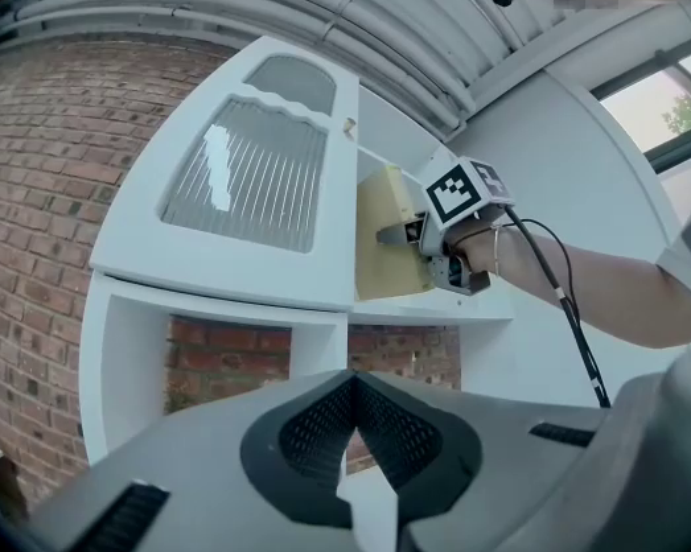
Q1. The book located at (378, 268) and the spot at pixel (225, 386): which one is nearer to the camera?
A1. book located at (378, 268)

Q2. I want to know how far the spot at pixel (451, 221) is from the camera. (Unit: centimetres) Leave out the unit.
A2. 19.6

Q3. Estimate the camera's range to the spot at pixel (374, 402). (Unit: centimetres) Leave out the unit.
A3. 8.7

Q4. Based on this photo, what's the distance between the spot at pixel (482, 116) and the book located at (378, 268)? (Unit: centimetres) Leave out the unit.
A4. 164.3

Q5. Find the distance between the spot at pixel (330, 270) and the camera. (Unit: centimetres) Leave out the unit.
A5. 24.8

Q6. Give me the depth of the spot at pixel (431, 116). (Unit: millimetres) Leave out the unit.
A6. 1031

